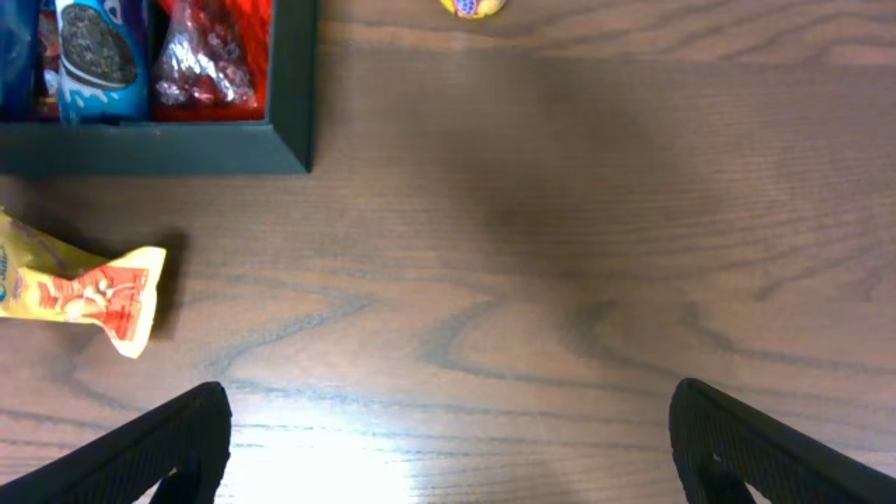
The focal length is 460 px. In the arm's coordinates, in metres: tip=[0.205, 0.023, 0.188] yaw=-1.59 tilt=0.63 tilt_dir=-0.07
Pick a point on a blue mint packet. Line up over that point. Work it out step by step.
Blue mint packet: at (104, 25)
Going straight down, the gripper lands at: (432, 367)
Offset right in the image ≈ -0.181 m
Offset up in the image ≈ 0.183 m
Image right, in the arm's axes = (cos(yaw), sin(yaw)) = (cos(-1.59), sin(-1.59)) = (-0.019, -1.000)
Image up, in the arm's axes = (-sin(yaw), cos(yaw)) = (1.000, -0.019)
Move = offset right × image right + offset up × image up = -0.181 × (-0.019, -1.000) + 0.183 × (1.000, -0.019) = (0.186, 0.178) m
Target = tip + move = (0.205, 0.023) + (0.186, 0.178) = (0.391, 0.201) m
Length of the move = √(0.186² + 0.178²) = 0.257 m
Already lined up (within 0.02 m)? 0.257 ≥ 0.02, so no
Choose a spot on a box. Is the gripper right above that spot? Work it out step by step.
Box: at (254, 147)
Going straight down, the gripper lands at: (432, 367)
Offset right in the image ≈ -0.102 m
Offset up in the image ≈ 0.123 m
Image right, in the arm's axes = (cos(yaw), sin(yaw)) = (cos(-1.59), sin(-1.59)) = (-0.019, -1.000)
Image up, in the arm's axes = (-sin(yaw), cos(yaw)) = (1.000, -0.019)
Move = offset right × image right + offset up × image up = -0.102 × (-0.019, -1.000) + 0.123 × (1.000, -0.019) = (0.125, 0.100) m
Target = tip + move = (0.205, 0.023) + (0.125, 0.100) = (0.330, 0.123) m
Length of the move = √(0.125² + 0.100²) = 0.160 m
Lined up (within 0.02 m)? 0.160 ≥ 0.02, so no
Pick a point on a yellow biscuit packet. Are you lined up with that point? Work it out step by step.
Yellow biscuit packet: at (63, 286)
Going straight down, the gripper lands at: (432, 367)
Offset right in the image ≈ -0.211 m
Offset up in the image ≈ 0.045 m
Image right, in the arm's axes = (cos(yaw), sin(yaw)) = (cos(-1.59), sin(-1.59)) = (-0.019, -1.000)
Image up, in the arm's axes = (-sin(yaw), cos(yaw)) = (1.000, -0.019)
Move = offset right × image right + offset up × image up = -0.211 × (-0.019, -1.000) + 0.045 × (1.000, -0.019) = (0.049, 0.210) m
Target = tip + move = (0.205, 0.023) + (0.049, 0.210) = (0.254, 0.233) m
Length of the move = √(0.049² + 0.210²) = 0.216 m
Lined up (within 0.02 m)? 0.216 ≥ 0.02, so no
